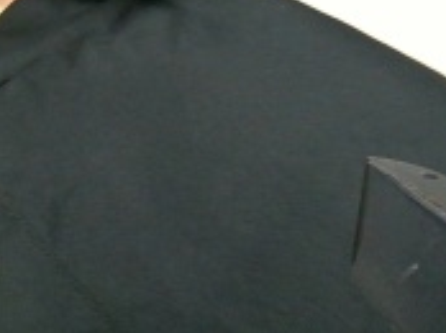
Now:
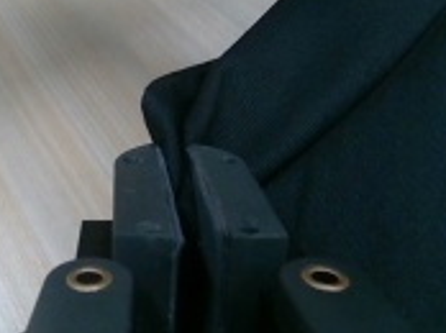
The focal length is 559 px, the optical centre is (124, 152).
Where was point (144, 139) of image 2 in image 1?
out of view
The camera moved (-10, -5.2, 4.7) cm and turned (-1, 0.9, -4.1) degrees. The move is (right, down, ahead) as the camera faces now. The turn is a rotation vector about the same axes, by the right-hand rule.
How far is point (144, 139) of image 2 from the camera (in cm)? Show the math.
In image 1: out of view, so can't triangulate
Depth by eye ≈ 20.1 cm
